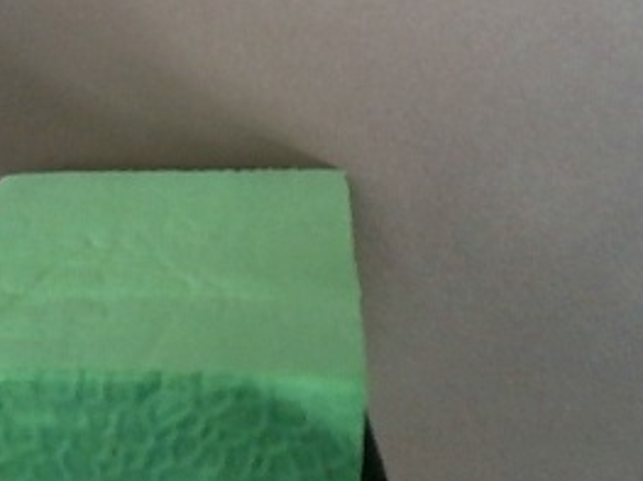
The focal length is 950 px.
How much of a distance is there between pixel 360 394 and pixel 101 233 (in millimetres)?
50

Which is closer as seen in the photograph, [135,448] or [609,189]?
[135,448]

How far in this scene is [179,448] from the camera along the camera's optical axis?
113mm

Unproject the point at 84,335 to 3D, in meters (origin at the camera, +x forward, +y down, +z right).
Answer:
(0.115, 0.011, -0.029)

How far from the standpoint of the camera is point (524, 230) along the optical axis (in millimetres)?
167

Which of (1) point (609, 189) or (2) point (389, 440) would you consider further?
(2) point (389, 440)

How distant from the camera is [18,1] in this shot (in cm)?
15.0

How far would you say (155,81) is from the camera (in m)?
0.156

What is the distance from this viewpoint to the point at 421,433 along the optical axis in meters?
0.188

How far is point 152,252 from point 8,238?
2.2 cm

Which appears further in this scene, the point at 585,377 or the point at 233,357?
the point at 585,377

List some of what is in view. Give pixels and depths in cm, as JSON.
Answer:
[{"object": "green block", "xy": [140, 413], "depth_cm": 11.0}]

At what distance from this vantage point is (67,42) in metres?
0.153

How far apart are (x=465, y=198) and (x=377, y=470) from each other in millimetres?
49

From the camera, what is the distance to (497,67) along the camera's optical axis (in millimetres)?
153

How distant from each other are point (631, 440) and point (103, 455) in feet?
0.363

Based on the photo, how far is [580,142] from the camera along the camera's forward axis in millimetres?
158

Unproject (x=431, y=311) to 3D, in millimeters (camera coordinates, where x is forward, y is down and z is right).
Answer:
(175, 12, 19)
